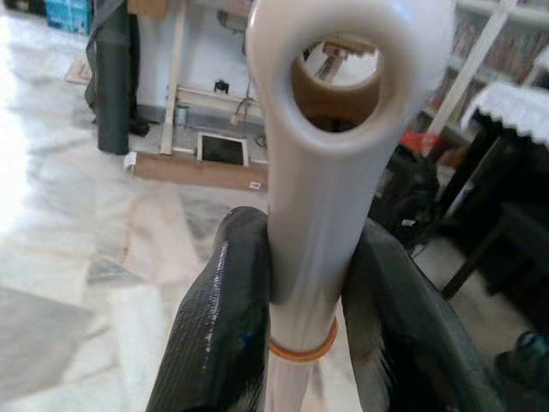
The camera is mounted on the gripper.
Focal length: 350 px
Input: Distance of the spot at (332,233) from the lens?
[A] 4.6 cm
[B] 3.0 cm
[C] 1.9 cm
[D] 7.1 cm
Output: D
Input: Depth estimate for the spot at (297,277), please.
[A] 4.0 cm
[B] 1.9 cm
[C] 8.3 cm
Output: C
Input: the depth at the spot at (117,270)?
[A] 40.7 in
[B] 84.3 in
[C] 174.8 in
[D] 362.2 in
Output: A
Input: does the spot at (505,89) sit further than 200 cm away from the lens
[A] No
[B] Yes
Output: A
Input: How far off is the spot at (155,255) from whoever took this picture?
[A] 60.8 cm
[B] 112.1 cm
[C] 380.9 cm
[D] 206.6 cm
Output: B
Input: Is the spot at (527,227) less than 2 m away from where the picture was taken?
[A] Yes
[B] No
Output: A
